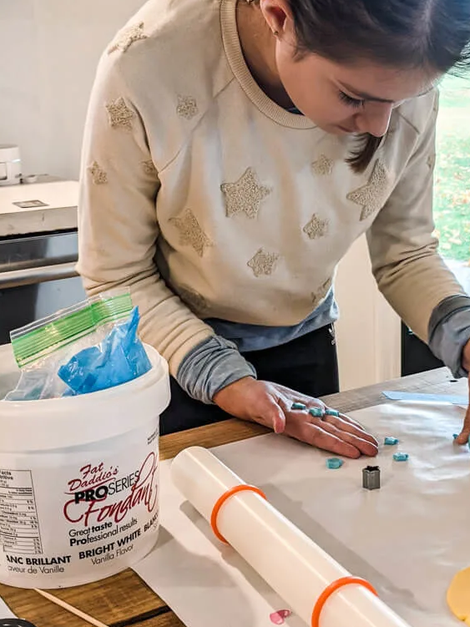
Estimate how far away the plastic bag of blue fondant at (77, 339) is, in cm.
63.0
